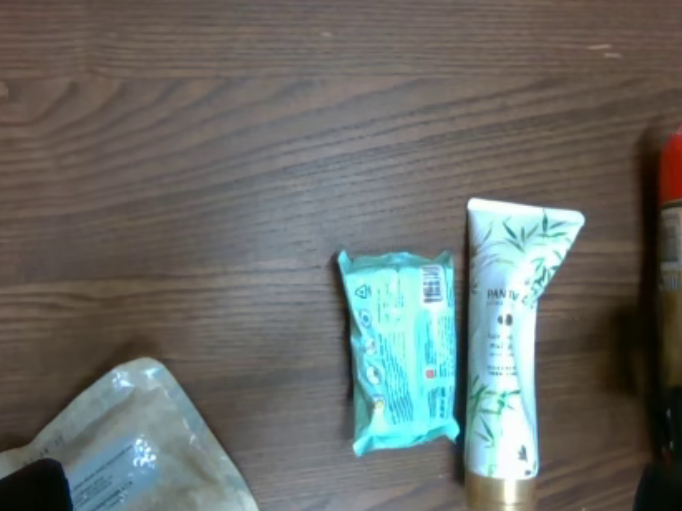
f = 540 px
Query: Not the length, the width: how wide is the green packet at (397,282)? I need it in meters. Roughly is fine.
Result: Looks like 0.07 meters.
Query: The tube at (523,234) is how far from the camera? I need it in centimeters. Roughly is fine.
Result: Maybe 36 centimeters.
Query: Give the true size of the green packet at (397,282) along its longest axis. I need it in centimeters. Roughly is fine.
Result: It comes to about 13 centimeters.
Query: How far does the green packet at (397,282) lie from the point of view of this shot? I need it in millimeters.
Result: Its depth is about 346 millimeters.
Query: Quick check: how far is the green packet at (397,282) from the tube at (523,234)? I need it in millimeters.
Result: 93 millimeters or so.
